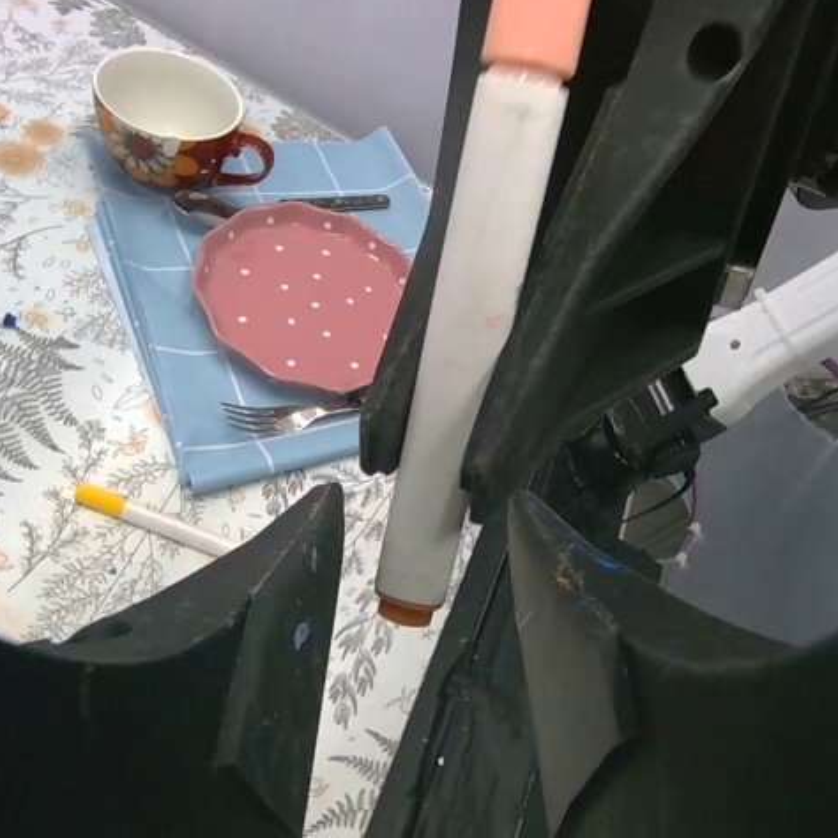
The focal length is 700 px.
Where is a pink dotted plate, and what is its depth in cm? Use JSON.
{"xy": [296, 281], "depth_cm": 57.9}
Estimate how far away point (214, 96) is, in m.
0.57
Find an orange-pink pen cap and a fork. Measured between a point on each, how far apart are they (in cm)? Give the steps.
Orange-pink pen cap: at (536, 25), depth ≈ 9.4 cm
Fork: at (276, 421), depth ≈ 50.9 cm
Difference across the image ≈ 13.8 cm
Depth difference = 50.9 − 9.4 = 41.5 cm
Total distance = √(difference across the image² + depth difference²) = √(13.8² + 41.5²) = 43.7 cm
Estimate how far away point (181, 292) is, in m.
0.54
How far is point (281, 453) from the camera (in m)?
0.49
